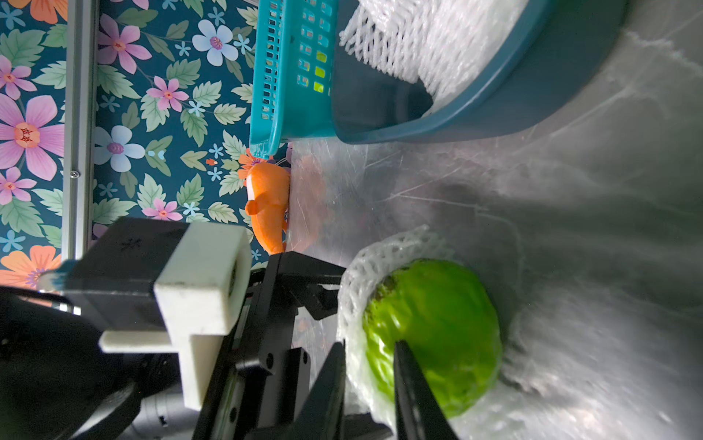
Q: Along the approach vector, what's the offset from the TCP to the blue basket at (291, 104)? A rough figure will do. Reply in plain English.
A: Looking down the gripper's axis, the fingertips are behind the blue basket at (291, 104) by 13 centimeters.
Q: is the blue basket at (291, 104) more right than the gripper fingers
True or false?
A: False.
